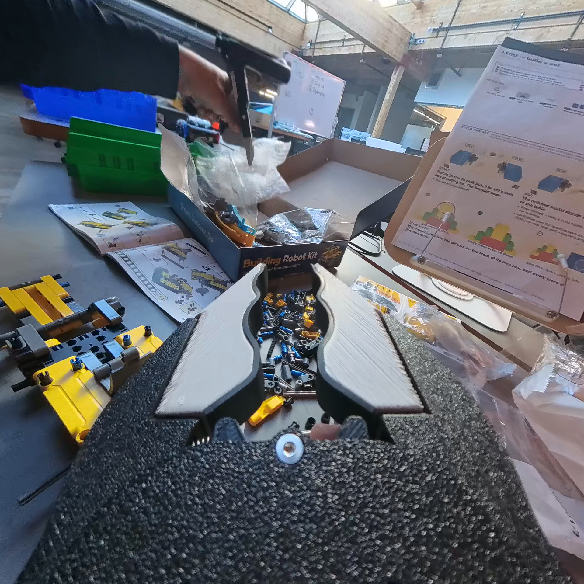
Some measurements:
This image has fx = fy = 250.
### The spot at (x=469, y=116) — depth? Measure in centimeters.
The camera is 42.1cm from the spot at (x=469, y=116).

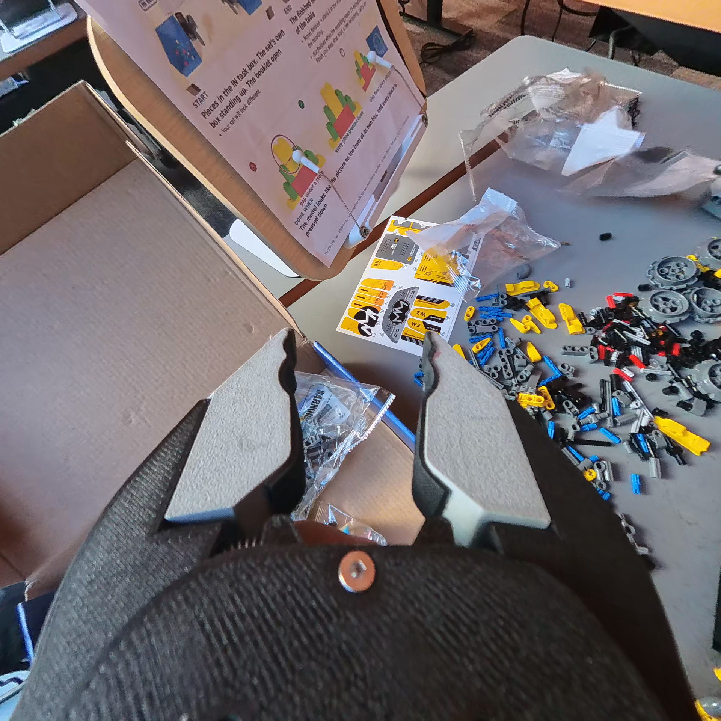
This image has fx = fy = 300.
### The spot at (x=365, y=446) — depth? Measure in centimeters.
The camera is 30.3cm from the spot at (x=365, y=446).

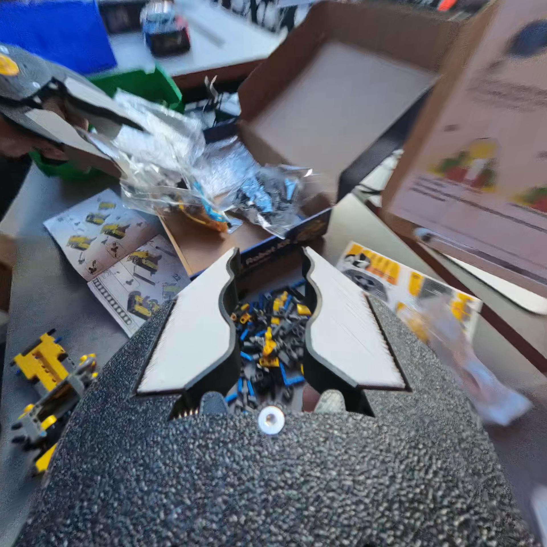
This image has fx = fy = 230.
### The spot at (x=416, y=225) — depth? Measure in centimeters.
The camera is 29.8cm from the spot at (x=416, y=225).

